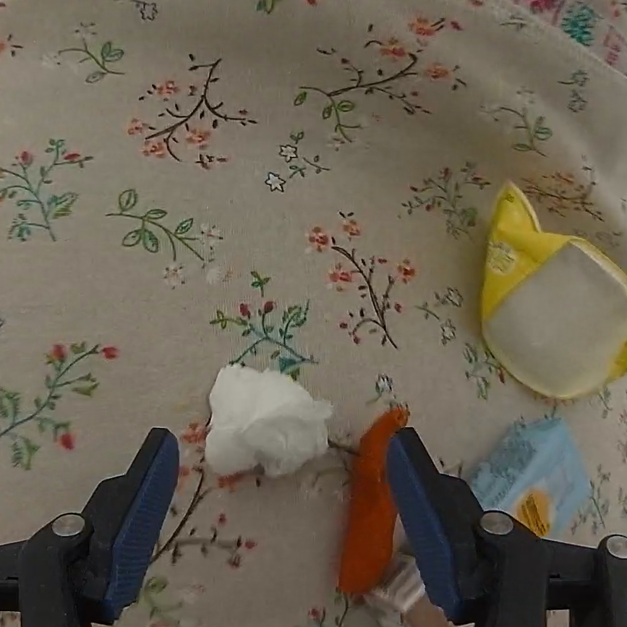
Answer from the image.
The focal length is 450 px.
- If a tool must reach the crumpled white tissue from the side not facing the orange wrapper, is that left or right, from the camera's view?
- Left
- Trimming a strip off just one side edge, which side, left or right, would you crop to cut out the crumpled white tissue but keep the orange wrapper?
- Left
